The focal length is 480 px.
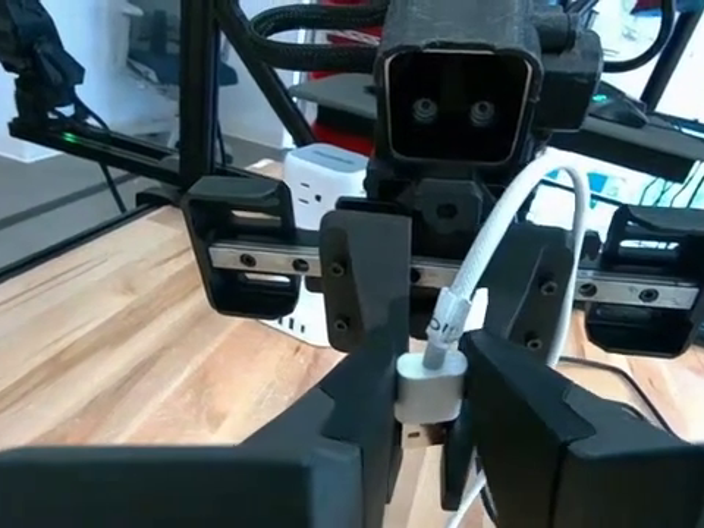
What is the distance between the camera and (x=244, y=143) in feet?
9.609

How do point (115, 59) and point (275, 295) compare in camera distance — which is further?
point (115, 59)

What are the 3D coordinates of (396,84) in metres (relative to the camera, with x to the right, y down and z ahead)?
(0.013, -0.052, 0.138)

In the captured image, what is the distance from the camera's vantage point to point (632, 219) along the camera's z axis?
14.2 centimetres

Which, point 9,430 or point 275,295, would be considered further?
point 9,430

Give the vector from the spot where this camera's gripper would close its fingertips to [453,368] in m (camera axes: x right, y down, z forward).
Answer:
(0.002, 0.003, -0.011)

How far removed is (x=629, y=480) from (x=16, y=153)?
2783 millimetres

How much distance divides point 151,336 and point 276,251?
0.826ft

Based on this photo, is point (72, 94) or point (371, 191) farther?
point (72, 94)

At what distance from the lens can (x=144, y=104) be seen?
109.58 inches

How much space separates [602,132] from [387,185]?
0.787 meters

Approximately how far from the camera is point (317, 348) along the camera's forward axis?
39.6 centimetres

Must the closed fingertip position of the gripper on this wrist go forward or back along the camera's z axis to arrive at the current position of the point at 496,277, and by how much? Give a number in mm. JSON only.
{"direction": "forward", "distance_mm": 27}

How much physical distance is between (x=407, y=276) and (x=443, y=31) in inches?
2.73

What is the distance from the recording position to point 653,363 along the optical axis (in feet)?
1.504

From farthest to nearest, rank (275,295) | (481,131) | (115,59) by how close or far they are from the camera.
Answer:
(115,59) → (275,295) → (481,131)

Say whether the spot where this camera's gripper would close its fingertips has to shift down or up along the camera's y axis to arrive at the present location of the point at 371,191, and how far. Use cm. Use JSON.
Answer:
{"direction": "up", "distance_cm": 4.4}

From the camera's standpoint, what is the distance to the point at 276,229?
0.172 meters

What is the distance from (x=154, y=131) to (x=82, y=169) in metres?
0.587

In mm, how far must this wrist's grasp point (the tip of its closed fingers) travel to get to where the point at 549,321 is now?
58

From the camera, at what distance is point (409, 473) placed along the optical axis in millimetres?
303

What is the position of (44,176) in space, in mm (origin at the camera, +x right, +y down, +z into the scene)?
(-1397, -399, 2272)

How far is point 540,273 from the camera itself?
0.457ft

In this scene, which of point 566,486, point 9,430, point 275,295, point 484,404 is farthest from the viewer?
point 9,430

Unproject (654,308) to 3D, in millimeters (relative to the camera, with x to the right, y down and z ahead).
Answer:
(111, 16, 166)

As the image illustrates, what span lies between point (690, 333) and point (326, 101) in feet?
2.778

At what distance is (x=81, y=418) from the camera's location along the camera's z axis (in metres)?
0.302
